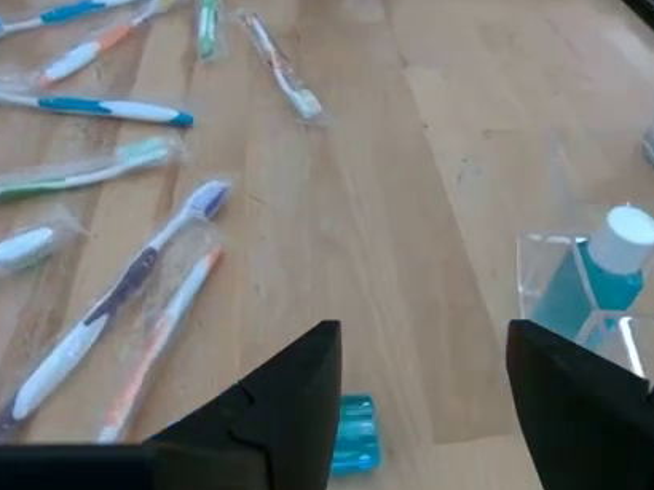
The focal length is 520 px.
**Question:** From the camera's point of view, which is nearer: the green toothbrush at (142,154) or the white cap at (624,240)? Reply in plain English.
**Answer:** It looks like the white cap is nearer.

